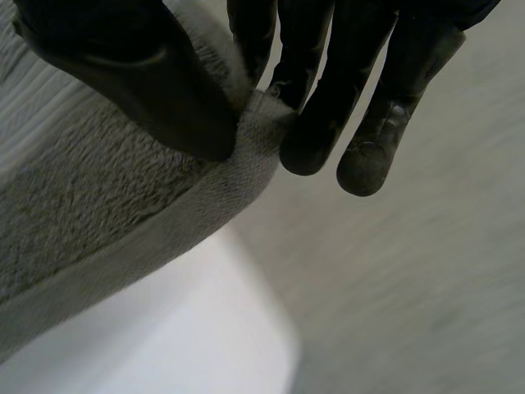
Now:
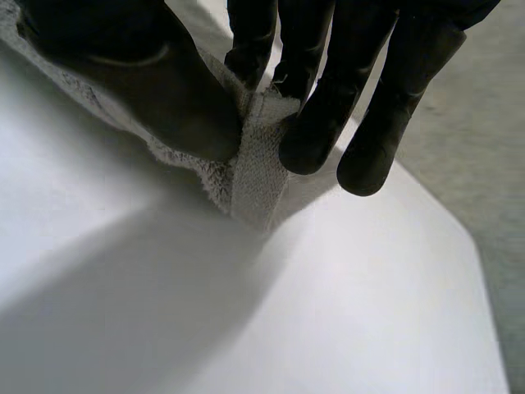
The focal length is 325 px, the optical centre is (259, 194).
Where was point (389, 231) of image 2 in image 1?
[159, 380]
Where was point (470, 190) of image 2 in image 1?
[293, 311]
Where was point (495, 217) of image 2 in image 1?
[310, 341]
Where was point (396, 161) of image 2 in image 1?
[234, 269]
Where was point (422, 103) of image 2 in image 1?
[263, 221]
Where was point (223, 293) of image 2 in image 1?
out of view
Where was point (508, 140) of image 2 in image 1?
[327, 275]
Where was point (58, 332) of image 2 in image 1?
out of view
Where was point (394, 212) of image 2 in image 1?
[187, 346]
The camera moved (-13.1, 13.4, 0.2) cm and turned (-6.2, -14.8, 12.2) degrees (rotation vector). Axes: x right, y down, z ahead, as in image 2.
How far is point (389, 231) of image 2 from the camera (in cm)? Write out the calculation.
Match in image 1: (159, 380)
Lens distortion: small
Without the rotation = (159, 380) rotated by (6.2, 14.8, -12.2) degrees = (282, 338)
Shift in x = 282 - 389 = -107 px
Pixels from centre = 282 - 259 = 23 px
Depth = (focal length * move right - pixels from centre * move ahead) / shift = (325 * (-13.1) - 23 * 0.2) / (-107) = (-4257.5 - 4.6) / (-107) = -4262.1 / (-107) = 39.8 cm
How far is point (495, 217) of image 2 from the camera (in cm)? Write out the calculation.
Match in image 1: (310, 341)
Lens distortion: small
Without the rotation = (310, 341) rotated by (6.2, 14.8, -12.2) degrees = (426, 288)
Shift in y = 288 - 217 = 71 px
Pixels from centre = 288 - 194 = 94 px
Depth = (focal length * move down - pixels from centre * move ahead) / shift = (325 * 13.4 - 94 * 0.2) / 71 = (4355 - 18.8) / 71 = 4336.2 / 71 = 61.1 cm
